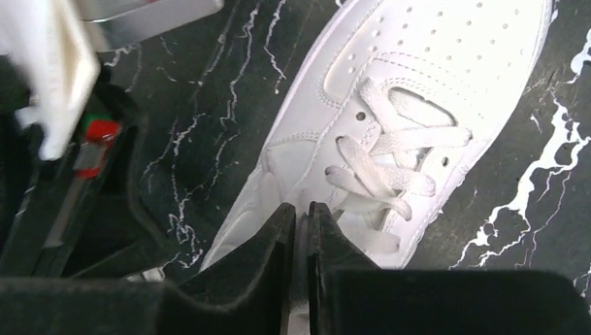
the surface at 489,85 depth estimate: 158 mm
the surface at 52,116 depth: 111 mm
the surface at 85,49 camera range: 104 mm
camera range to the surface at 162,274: 298 mm
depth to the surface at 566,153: 218 mm
